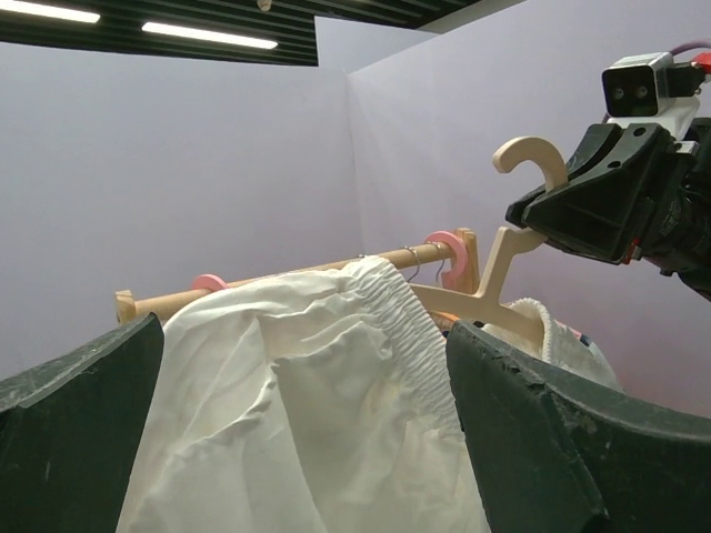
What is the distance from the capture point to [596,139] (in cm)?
38.0

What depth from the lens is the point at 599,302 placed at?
0.874 meters

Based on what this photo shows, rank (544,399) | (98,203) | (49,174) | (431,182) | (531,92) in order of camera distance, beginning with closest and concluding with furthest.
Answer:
(544,399)
(49,174)
(98,203)
(531,92)
(431,182)

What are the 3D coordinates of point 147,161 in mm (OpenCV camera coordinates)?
(-364, -183, 806)

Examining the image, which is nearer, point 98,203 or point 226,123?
point 98,203

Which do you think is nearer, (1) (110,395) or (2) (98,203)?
(1) (110,395)

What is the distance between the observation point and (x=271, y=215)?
0.996 meters

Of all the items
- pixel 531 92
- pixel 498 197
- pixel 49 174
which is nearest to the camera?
pixel 49 174

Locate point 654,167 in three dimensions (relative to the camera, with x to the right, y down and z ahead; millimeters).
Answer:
(209, -70, 357)

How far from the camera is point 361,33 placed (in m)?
1.142

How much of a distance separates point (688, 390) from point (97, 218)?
0.993 metres

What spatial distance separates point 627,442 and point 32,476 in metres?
0.093

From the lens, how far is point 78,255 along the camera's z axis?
73.5 centimetres

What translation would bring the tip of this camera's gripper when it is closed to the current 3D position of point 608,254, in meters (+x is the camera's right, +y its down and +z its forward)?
(0.194, -0.027, 0.208)

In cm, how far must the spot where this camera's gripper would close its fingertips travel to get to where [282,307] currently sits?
11.3

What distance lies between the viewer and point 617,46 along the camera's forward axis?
2.472 feet

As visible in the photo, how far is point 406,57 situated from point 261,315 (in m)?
0.900

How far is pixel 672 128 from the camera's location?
1.191 ft

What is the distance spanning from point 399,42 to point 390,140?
285 mm

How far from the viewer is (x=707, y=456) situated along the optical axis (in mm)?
56

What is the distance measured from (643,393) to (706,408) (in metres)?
0.082

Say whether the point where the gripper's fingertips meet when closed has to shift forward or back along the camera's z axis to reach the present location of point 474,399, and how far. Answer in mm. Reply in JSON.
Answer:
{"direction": "back", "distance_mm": 21}

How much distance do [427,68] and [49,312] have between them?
2.709 ft

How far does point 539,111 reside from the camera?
849mm

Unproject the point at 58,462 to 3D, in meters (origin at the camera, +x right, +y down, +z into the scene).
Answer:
(-0.056, 0.037, 0.084)

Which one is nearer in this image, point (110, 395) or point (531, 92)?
point (110, 395)

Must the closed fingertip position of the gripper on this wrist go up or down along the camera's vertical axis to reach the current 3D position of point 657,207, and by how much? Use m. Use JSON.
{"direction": "up", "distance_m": 0.061}
